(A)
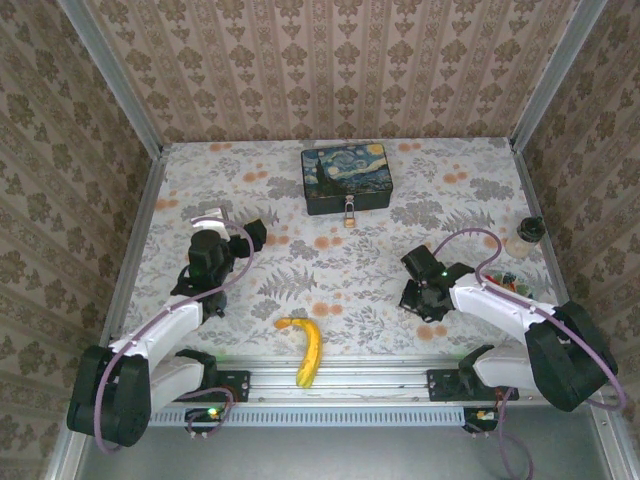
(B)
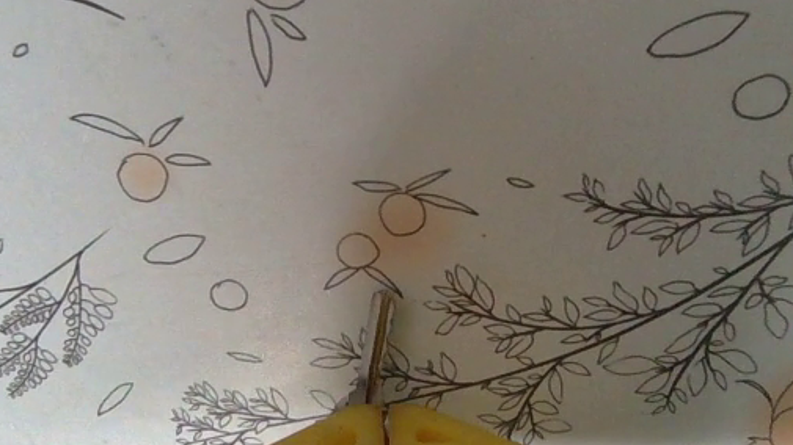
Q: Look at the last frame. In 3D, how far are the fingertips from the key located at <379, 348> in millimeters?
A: 13
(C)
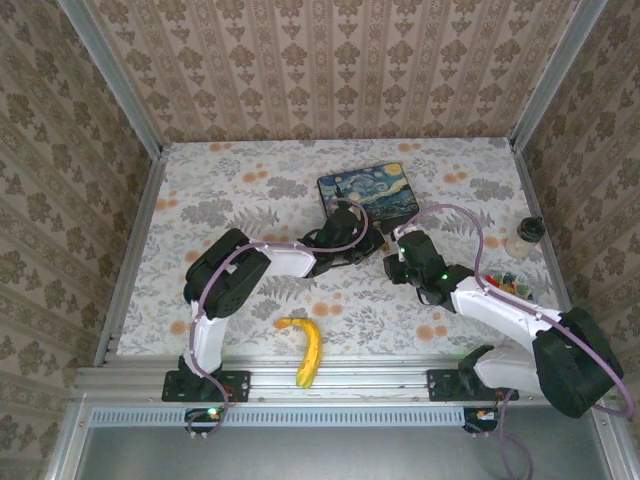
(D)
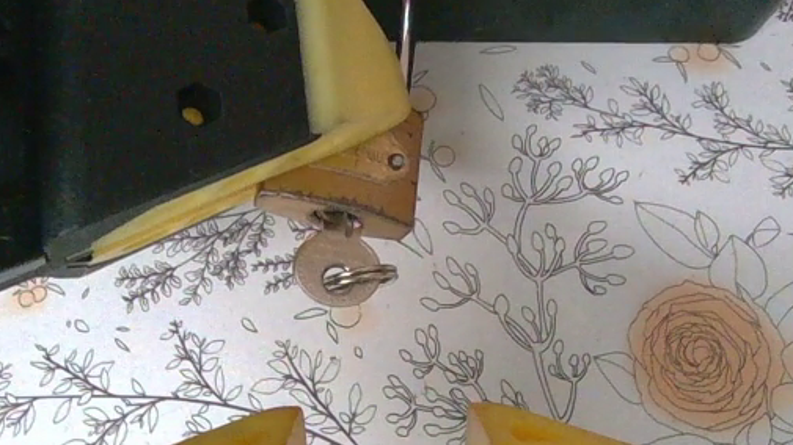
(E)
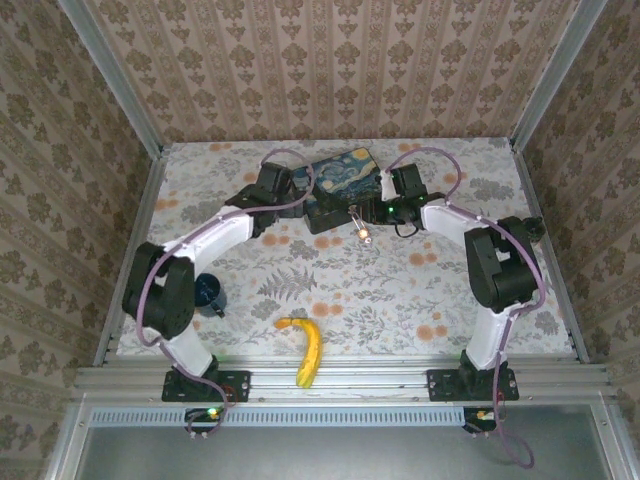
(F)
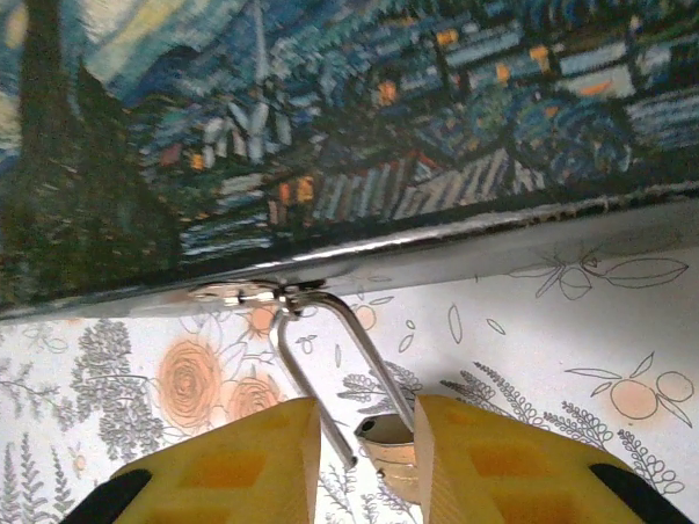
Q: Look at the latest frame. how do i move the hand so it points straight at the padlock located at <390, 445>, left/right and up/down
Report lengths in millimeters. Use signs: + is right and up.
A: +8, -42
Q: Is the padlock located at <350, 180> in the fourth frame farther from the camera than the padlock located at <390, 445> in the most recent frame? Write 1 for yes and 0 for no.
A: 0
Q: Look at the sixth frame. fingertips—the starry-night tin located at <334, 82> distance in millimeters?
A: 67
